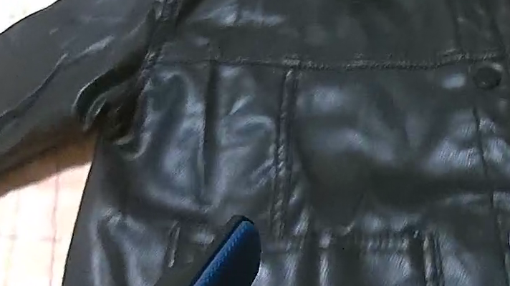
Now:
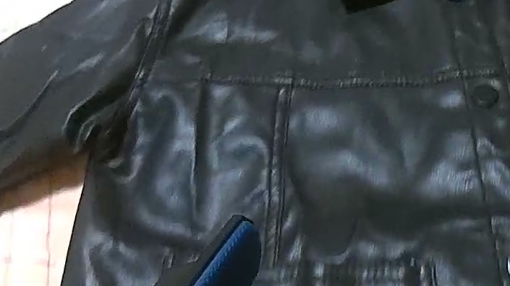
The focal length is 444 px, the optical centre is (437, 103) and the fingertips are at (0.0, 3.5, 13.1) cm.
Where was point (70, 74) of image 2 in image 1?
[79, 56]
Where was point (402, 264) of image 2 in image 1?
[406, 235]
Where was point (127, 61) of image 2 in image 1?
[137, 43]
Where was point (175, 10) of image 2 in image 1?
out of view
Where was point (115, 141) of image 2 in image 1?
[125, 119]
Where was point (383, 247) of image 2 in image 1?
[388, 220]
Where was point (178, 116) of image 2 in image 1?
[187, 96]
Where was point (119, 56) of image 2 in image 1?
[129, 37]
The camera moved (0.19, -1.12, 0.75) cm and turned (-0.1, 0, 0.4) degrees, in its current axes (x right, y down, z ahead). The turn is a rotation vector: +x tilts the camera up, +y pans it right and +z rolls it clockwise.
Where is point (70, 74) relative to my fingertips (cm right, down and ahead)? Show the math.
Match in image 1: (79, 56)
Lens distortion: too large to triangulate
Estimated depth ≈ 21.2 cm
Right of the camera ≈ -23.6 cm
Down from the camera ≈ -1.9 cm
Offset = (right, down, depth) − fingertips = (-23.6, -1.9, 21.2) − (0.0, 3.5, 13.1) = (-23.6, -5.4, 8.1) cm
Is that point where the fingertips would close? no
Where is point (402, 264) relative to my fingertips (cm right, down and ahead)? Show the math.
Match in image 1: (406, 235)
Lens distortion: too large to triangulate
Estimated depth ≈ 18.5 cm
Right of the camera ≈ -1.5 cm
Down from the camera ≈ 7.1 cm
Offset = (right, down, depth) − fingertips = (-1.5, 7.1, 18.5) − (0.0, 3.5, 13.1) = (-1.5, 3.6, 5.4) cm
Is that point where the fingertips would close? no
